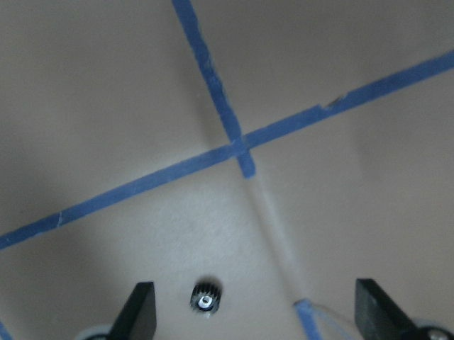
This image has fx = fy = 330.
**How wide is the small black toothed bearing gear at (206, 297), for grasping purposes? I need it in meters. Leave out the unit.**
0.020

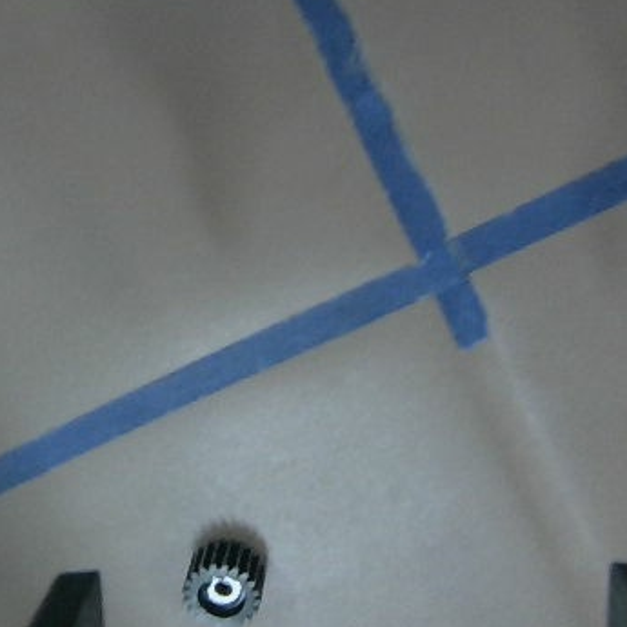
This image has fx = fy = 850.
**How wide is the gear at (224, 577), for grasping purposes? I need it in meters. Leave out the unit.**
0.021

